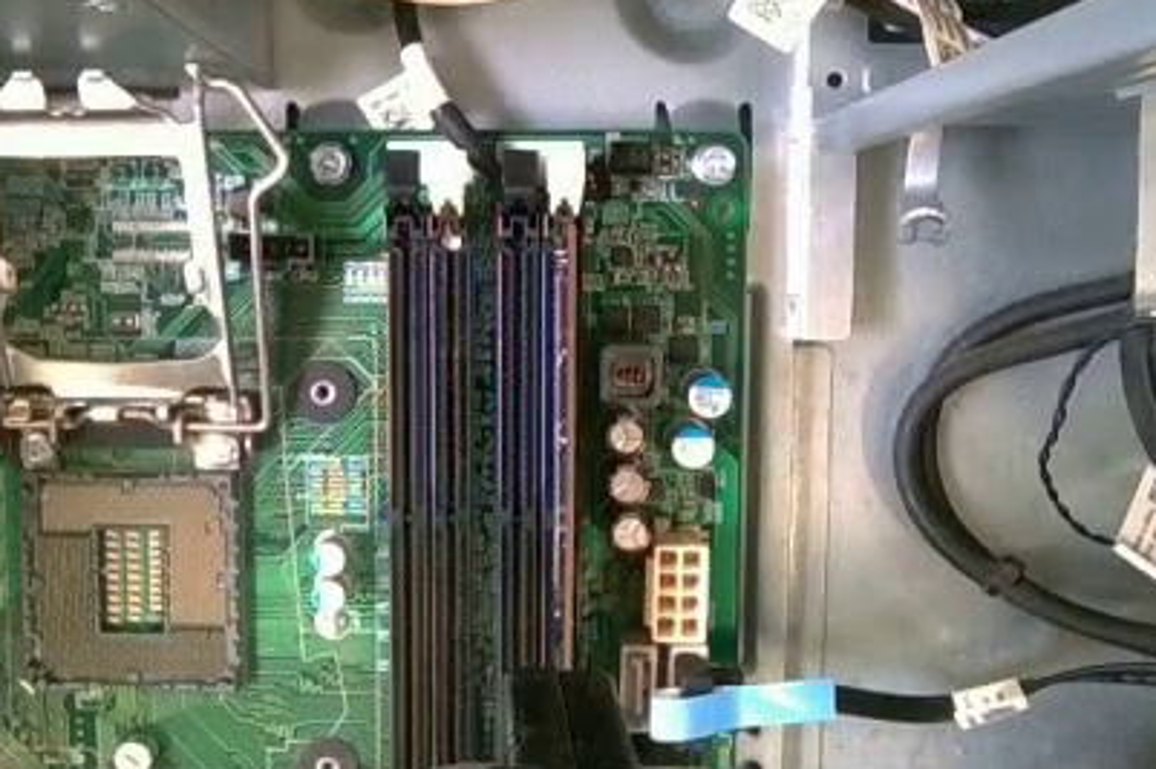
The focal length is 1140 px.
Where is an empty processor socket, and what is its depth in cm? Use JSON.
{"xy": [136, 574], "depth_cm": 22.1}
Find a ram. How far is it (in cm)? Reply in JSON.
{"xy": [523, 453], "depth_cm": 21.2}
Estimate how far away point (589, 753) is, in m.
0.130
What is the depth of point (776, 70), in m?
0.221
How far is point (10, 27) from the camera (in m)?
0.160
